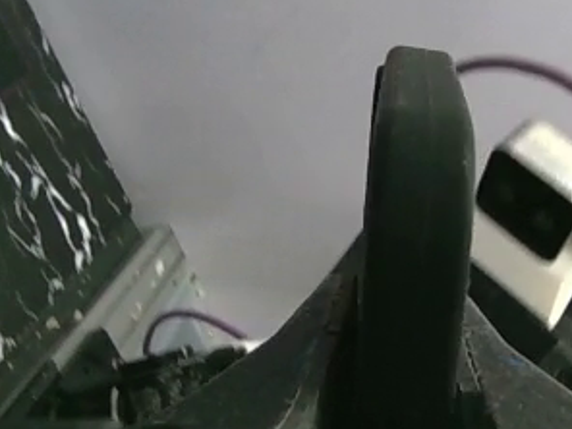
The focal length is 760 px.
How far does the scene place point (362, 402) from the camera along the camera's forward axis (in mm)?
90

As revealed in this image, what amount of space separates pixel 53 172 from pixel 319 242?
280mm

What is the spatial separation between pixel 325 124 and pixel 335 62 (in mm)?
65

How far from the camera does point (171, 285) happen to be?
0.830 metres

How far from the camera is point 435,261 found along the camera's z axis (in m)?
0.086

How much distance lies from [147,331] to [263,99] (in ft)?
0.821

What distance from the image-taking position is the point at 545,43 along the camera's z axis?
0.674 meters

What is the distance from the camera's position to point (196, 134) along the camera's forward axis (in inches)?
30.98

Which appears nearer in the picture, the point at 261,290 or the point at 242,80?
the point at 242,80

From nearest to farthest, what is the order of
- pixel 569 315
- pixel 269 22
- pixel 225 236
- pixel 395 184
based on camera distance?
pixel 395 184 → pixel 569 315 → pixel 269 22 → pixel 225 236

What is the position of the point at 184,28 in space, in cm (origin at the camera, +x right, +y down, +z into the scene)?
(-9.4, -17.7, 73.5)

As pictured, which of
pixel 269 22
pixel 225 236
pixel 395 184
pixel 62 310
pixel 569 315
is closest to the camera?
pixel 395 184

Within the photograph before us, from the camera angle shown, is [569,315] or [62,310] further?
[62,310]

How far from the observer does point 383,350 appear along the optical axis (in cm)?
8.9

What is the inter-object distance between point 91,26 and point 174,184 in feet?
0.580

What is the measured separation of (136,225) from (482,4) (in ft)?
1.395

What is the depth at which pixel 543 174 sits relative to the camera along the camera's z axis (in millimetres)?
263

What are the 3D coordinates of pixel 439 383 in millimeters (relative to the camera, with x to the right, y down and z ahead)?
(18, 20, 87)

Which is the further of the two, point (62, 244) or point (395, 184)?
point (62, 244)

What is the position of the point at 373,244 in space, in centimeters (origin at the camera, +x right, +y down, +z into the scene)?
(1.0, 0.3, 8.8)

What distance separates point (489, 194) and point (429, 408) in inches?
8.25

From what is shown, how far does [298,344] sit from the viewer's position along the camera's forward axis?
4.18 inches

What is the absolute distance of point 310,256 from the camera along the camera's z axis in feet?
2.737
